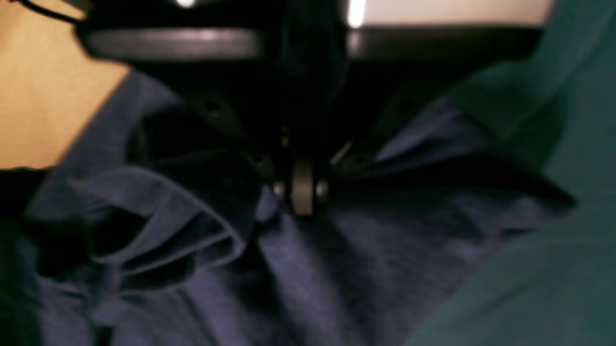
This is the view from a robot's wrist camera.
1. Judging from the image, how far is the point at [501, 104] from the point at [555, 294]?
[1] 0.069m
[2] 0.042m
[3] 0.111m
3
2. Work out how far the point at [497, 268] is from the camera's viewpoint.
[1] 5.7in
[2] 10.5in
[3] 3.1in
1
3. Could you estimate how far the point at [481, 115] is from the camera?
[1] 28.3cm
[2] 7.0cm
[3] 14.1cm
3
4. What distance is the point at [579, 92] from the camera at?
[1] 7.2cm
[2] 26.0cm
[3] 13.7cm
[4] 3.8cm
3
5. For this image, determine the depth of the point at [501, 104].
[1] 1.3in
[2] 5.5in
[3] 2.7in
2
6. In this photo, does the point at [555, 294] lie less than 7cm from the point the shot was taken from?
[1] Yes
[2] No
2
